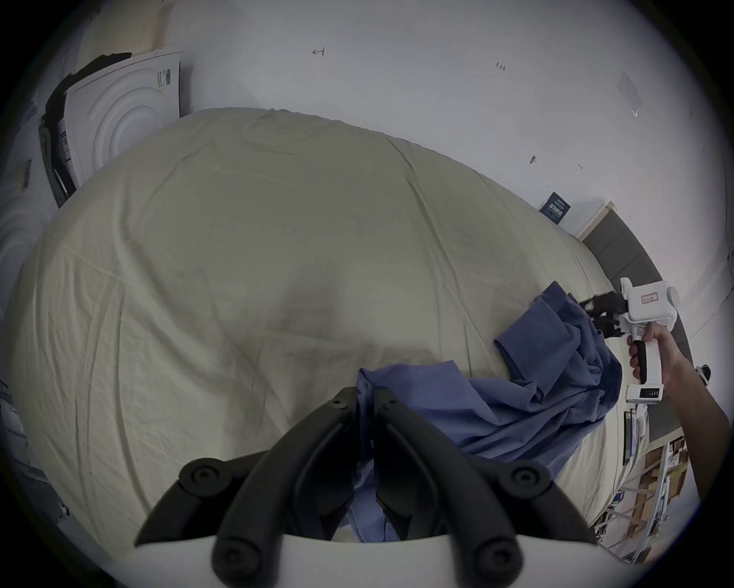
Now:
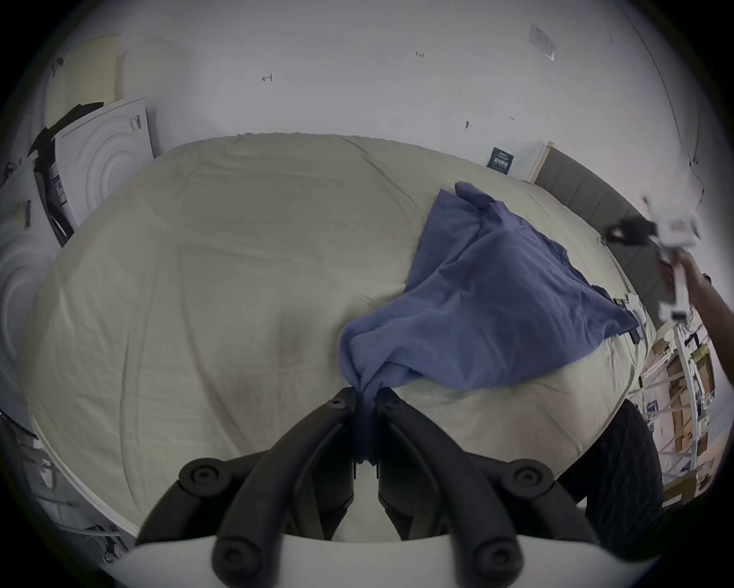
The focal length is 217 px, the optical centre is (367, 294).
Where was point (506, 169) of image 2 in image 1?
[559, 218]
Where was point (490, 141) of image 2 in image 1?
[551, 184]
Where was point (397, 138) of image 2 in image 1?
[452, 154]
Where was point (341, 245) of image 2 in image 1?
[321, 377]
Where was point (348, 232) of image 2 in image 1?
[339, 348]
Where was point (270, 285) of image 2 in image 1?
[204, 429]
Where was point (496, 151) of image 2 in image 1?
[554, 196]
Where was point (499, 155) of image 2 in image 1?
[556, 202]
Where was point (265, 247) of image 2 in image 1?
[208, 350]
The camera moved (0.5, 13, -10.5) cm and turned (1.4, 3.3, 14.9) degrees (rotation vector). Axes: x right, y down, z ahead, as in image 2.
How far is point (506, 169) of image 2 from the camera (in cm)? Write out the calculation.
Match in image 1: (559, 218)
Lens distortion: too large to triangulate
Depth ≈ 102.3 cm
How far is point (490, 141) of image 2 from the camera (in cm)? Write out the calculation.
Match in image 1: (551, 184)
Lens distortion: too large to triangulate
Depth ≈ 89.2 cm
